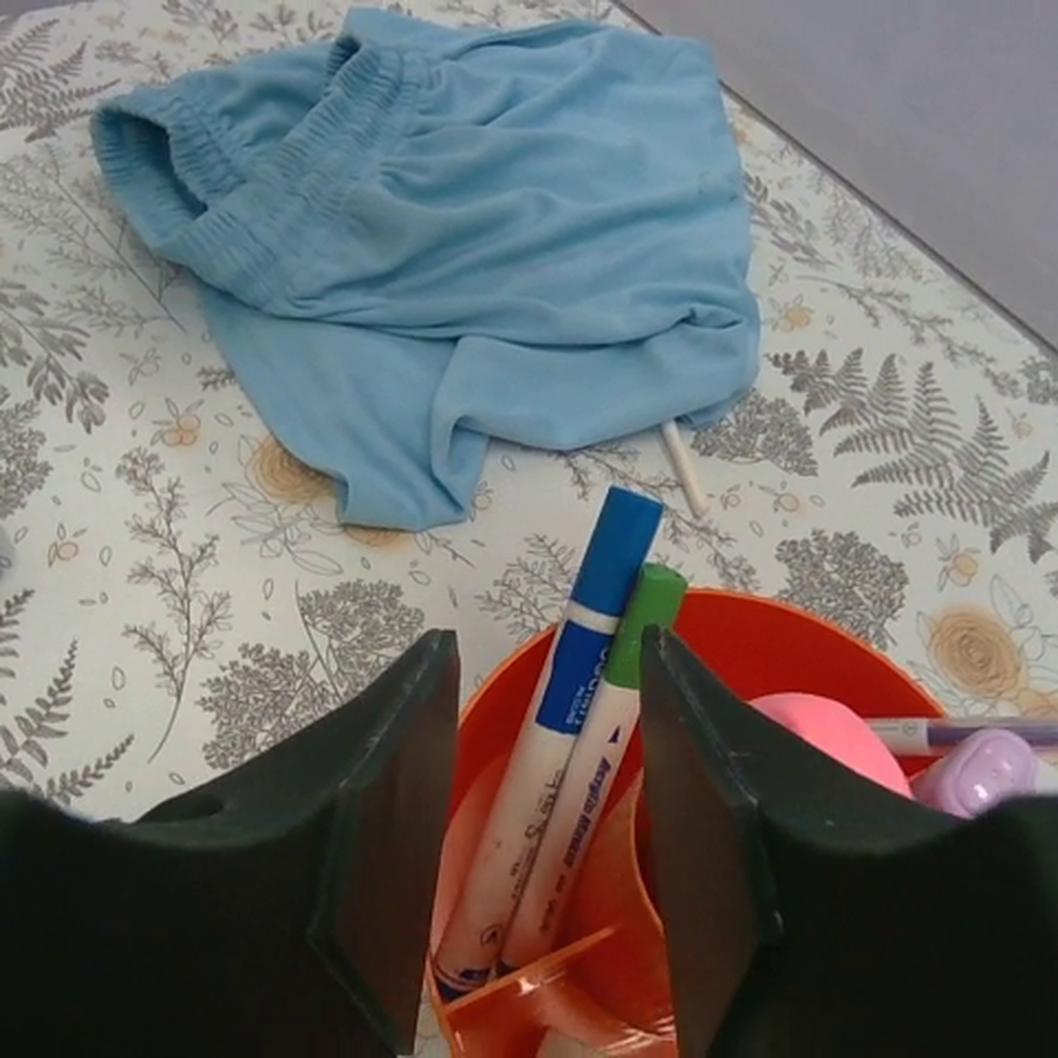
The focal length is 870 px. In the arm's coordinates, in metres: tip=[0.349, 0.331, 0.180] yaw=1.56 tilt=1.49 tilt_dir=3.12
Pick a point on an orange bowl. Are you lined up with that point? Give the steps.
Orange bowl: pixel (596, 990)
Where the gripper would land if lowered vertically: (504, 812)
Error right in the picture ≈ 0.029 m
Error up in the picture ≈ -0.037 m
Picture right, in the arm's axes = (cos(yaw), sin(yaw)) = (cos(1.56), sin(1.56)) = (0.011, 1.000)
Picture up, in the arm's axes = (-sin(yaw), cos(yaw)) = (-1.000, 0.011)
Move = error right × picture right + error up × picture up = 0.029 × (0.011, 1.000) + (-0.037) × (-1.000, 0.011) = (0.037, 0.029) m
New position = tip + move = (0.349, 0.331) + (0.037, 0.029) = (0.386, 0.360) m
Distance to move = √(0.037² + 0.029²) = 0.047 m
Lined up (within 0.02 m)? 0.047 ≥ 0.02, so no
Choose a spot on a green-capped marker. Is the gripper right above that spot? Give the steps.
Green-capped marker: pixel (607, 732)
Where the gripper would land if lowered vertically: (504, 812)
Error right in the picture ≈ 0.024 m
Error up in the picture ≈ 0.015 m
Picture right, in the arm's axes = (cos(yaw), sin(yaw)) = (cos(1.56), sin(1.56)) = (0.011, 1.000)
Picture up, in the arm's axes = (-sin(yaw), cos(yaw)) = (-1.000, 0.011)
Move = error right × picture right + error up × picture up = 0.024 × (0.011, 1.000) + 0.015 × (-1.000, 0.011) = (-0.015, 0.024) m
New position = tip + move = (0.349, 0.331) + (-0.015, 0.024) = (0.334, 0.355) m
Distance to move = √((-0.015)² + 0.024²) = 0.028 m
Lined up (within 0.02 m)? 0.028 ≥ 0.02, so no
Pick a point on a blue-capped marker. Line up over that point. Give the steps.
Blue-capped marker: pixel (627, 527)
Where the gripper would land if lowered vertically: (504, 812)
Error right in the picture ≈ 0.023 m
Error up in the picture ≈ 0.055 m
Picture right, in the arm's axes = (cos(yaw), sin(yaw)) = (cos(1.56), sin(1.56)) = (0.011, 1.000)
Picture up, in the arm's axes = (-sin(yaw), cos(yaw)) = (-1.000, 0.011)
Move = error right × picture right + error up × picture up = 0.023 × (0.011, 1.000) + 0.055 × (-1.000, 0.011) = (-0.055, 0.024) m
New position = tip + move = (0.349, 0.331) + (-0.055, 0.024) = (0.294, 0.355) m
Distance to move = √((-0.055)² + 0.024²) = 0.060 m
Lined up to begin with (within 0.02 m)? 0.060 ≥ 0.02, so no
